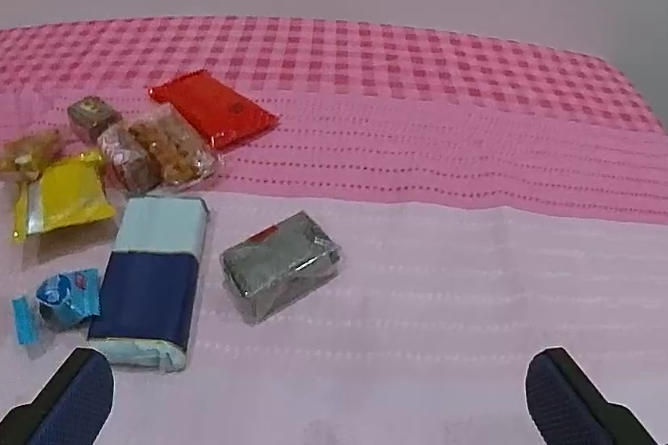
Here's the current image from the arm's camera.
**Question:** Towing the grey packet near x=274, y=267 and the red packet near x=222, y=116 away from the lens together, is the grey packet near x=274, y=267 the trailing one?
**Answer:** Yes.

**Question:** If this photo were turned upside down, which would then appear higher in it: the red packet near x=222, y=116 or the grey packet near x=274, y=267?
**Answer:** The grey packet.

